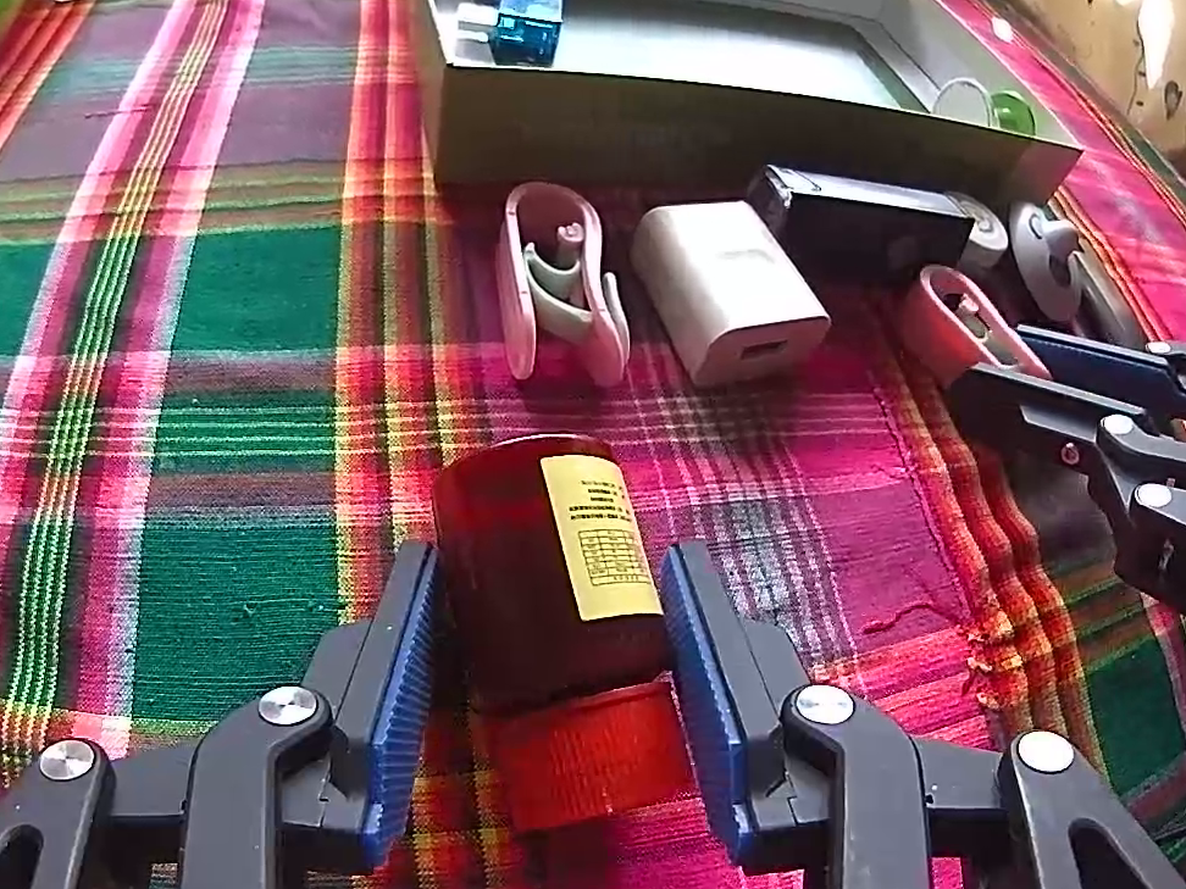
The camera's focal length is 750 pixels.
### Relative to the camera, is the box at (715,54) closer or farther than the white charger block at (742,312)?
Farther

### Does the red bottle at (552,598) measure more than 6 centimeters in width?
No

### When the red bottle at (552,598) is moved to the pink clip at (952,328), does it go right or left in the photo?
Right

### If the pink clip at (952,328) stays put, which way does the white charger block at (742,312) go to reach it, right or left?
Right

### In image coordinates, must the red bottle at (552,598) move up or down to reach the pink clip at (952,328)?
Up

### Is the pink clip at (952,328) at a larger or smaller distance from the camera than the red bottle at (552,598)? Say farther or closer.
Farther

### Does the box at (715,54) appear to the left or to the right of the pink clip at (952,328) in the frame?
Left

